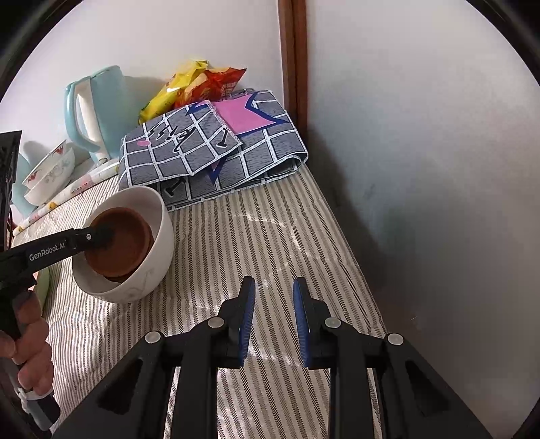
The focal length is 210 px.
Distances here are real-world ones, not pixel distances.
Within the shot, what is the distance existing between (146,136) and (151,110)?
4.49 inches

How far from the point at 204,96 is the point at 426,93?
31.5 centimetres

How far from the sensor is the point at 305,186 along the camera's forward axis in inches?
9.90

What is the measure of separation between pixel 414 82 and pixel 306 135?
0.399 meters

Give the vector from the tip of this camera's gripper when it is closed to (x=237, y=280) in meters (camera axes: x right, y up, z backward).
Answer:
(-0.035, -0.009, -0.055)

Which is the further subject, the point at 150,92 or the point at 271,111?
the point at 150,92

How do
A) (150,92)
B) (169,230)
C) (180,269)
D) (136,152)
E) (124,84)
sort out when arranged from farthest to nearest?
(150,92)
(124,84)
(136,152)
(180,269)
(169,230)

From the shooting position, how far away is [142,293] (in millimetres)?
144

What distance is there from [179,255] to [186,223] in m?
0.042

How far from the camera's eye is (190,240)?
0.692ft

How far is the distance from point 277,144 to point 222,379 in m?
0.249

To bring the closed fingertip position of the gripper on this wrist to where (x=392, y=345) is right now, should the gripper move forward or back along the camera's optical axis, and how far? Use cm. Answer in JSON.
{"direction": "back", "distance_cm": 6.9}

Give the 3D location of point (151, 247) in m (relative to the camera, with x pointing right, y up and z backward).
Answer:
(-0.114, -0.016, -0.168)

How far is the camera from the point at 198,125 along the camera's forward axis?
0.261 m

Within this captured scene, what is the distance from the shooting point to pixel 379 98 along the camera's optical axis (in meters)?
0.222

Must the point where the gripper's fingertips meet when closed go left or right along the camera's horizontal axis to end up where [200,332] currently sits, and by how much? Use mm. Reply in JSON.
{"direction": "left", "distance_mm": 29}

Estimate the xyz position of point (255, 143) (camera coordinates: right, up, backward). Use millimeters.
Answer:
(-24, 111, -249)

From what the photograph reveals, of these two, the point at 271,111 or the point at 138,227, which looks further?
the point at 271,111

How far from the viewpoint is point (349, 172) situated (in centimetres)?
38.1

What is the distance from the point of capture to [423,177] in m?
0.200

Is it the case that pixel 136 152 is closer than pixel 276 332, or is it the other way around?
pixel 276 332

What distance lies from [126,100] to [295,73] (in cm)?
38.9

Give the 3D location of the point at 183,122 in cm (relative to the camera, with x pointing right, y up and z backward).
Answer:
(-13.6, 16.0, -25.9)

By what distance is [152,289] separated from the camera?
6.07 inches

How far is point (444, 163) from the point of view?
160 mm

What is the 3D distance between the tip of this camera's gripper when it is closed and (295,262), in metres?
0.068

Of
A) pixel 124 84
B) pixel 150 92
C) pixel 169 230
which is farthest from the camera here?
pixel 150 92
